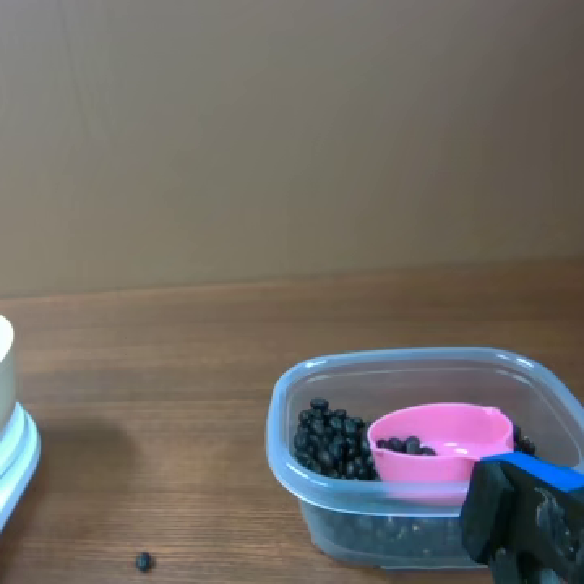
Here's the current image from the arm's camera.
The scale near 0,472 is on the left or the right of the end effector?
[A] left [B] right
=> A
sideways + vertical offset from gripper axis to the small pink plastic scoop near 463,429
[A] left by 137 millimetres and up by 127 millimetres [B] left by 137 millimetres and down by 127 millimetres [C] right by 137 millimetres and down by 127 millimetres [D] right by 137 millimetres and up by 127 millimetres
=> C
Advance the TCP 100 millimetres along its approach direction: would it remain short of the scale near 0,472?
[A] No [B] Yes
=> B
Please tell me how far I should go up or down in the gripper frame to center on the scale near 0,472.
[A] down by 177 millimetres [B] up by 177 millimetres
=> A
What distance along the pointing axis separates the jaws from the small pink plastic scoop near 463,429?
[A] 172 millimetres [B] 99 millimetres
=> A
